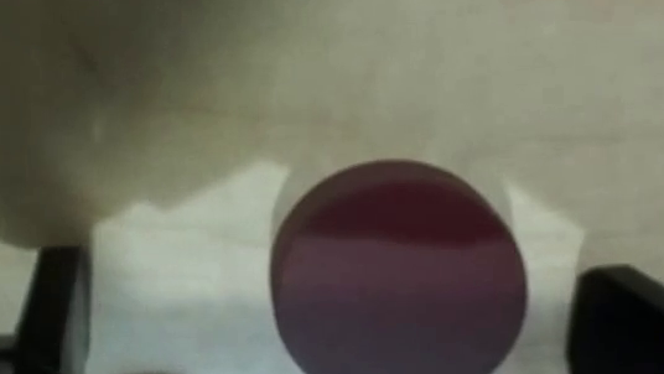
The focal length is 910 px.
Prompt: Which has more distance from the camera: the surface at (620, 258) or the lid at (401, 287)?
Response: It's the surface at (620, 258).

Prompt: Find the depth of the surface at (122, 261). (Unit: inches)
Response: About 6.0 in from the camera.

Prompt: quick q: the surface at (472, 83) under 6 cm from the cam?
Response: No

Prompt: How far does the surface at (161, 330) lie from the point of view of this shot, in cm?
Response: I'd estimate 15.6 cm.

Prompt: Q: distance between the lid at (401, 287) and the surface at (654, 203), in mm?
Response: Roughly 47 mm.

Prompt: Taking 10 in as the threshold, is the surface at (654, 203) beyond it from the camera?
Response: No

